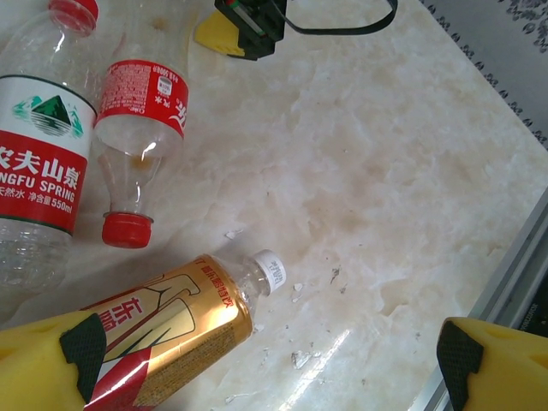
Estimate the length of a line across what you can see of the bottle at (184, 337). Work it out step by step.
Real size ~ 6.2 cm
Edge pixels: (157, 278), (200, 372)
Size in pixels = sqrt((200 - 157)**2 + (372 - 278)**2) = 103 px
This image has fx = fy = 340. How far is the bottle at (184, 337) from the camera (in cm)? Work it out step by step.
Distance from the camera = focal length * real size / size in pixels = 340 * 6.2 / 103 = 20.5 cm
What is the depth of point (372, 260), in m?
0.320
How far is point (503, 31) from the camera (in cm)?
49.0
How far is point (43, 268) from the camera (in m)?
0.198
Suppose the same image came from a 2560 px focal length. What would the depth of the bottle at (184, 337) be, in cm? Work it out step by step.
Distance from the camera = focal length * real size / size in pixels = 2560 * 6.2 / 103 = 154.1 cm
